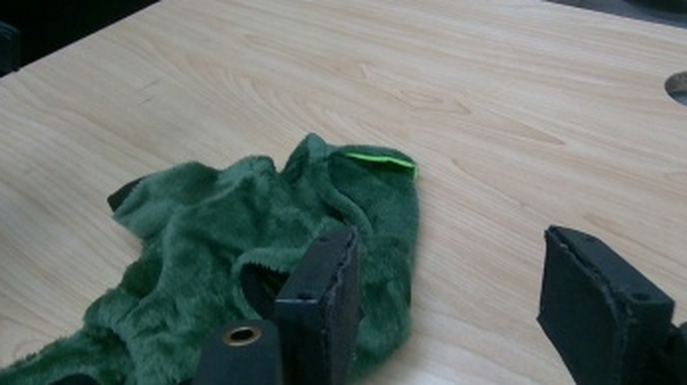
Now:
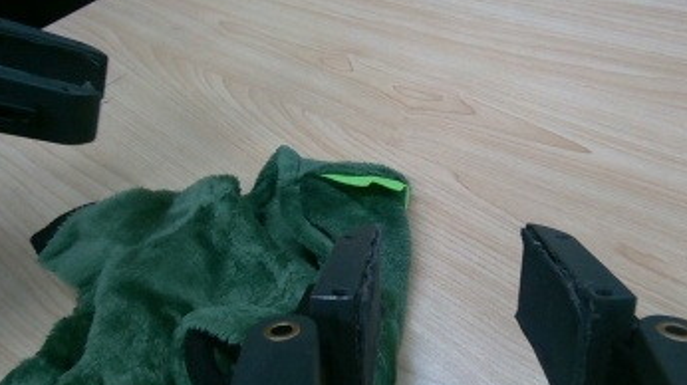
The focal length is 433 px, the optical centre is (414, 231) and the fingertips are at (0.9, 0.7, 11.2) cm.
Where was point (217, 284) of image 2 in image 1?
[262, 236]
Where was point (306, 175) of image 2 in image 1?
[333, 154]
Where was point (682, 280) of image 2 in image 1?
[634, 239]
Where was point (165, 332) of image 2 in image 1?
[224, 268]
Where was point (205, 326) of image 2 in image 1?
[259, 260]
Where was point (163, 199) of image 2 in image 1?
[211, 173]
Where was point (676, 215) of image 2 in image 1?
[632, 191]
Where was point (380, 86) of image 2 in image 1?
[389, 90]
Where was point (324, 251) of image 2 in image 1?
[350, 210]
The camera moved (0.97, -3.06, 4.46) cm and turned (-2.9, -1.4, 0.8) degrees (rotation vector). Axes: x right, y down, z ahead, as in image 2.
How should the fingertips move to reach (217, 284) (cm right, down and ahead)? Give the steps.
Same point in image 1: (262, 236)
Lens distortion: small
Without the rotation = (262, 236) rotated by (2.9, 1.4, -0.8) degrees = (274, 216)
Parallax in y = 216 − 284 = -68 px
Pixels from centre = 216 − 231 = -15 px
Depth = (focal length × move down − pixels from centre × move ahead) / parallax = (433 × (-3.06) − (-15) × 4.46) / (-68) = (-1324.98 − (-66.9)) / (-68) = -1258.08 / (-68) = 18.5 cm
Right of the camera = (x − centre x) × depth / focal length = (217 − 414) × 18.5 / 433 = -8.4 cm
Down from the camera = (y − centre y) × depth / focal length = (284 − 231) × 18.5 / 433 = 2.3 cm
Offset = (right, down, depth) − fingertips = (-8.4, 2.3, 18.5) − (0.9, 0.7, 11.2) = (-9.3, 1.6, 7.3) cm
Would the fingertips close on that exact spot? no
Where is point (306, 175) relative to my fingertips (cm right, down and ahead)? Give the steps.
Same point in image 1: (333, 154)
Lens distortion: small
Without the rotation = (333, 154) rotated by (2.9, 1.4, -0.8) degrees = (342, 133)
Parallax in y = 133 − 175 = -42 px
Pixels from centre = 133 − 231 = -98 px
Depth = (focal length × move down − pixels from centre × move ahead) / parallax = (433 × (-3.06) − (-98) × 4.46) / (-42) = (-1324.98 − (-437.08)) / (-42) = -887.9 / (-42) = 21.1 cm
Right of the camera = (x − centre x) × depth / focal length = (306 − 414) × 21.1 / 433 = -5.3 cm
Down from the camera = (y − centre y) × depth / focal length = (175 − 231) × 21.1 / 433 = -2.7 cm
Offset = (right, down, depth) − fingertips = (-5.3, -2.7, 21.1) − (0.9, 0.7, 11.2) = (-6.2, -3.4, 9.9) cm
Would the fingertips close on that exact spot? no
